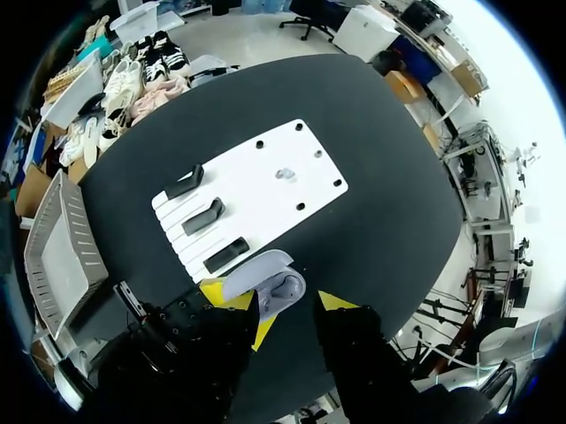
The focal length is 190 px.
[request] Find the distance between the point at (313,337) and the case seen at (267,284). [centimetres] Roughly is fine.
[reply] 25 cm.
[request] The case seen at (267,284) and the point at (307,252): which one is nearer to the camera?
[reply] The case seen at (267,284).
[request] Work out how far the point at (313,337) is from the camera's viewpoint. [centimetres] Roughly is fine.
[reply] 29 cm.
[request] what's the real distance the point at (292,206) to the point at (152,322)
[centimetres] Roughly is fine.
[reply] 24 cm.
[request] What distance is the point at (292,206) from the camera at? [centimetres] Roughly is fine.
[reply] 29 cm.
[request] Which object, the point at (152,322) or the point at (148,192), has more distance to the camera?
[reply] The point at (148,192).
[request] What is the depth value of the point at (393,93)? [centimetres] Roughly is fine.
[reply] 40 cm.
